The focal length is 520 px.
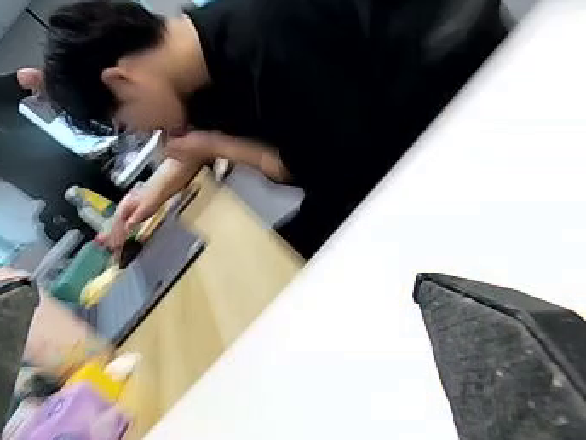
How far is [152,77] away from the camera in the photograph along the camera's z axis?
2.981ft

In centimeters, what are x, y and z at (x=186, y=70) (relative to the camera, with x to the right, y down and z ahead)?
(-18.8, -26.1, 92.2)

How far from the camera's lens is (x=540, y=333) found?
71mm

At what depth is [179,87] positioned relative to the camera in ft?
3.030

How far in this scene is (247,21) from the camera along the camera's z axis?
3.042 ft

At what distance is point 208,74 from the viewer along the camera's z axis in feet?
3.054

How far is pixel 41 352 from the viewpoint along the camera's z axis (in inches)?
25.20

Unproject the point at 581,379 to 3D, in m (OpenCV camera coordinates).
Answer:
(0.033, 0.019, 0.064)

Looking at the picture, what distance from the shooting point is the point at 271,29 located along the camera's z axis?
36.07 inches

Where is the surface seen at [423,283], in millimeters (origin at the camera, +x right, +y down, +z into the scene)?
(24, 12, 101)

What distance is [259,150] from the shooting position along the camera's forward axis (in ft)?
3.147

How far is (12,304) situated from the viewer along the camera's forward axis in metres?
0.083
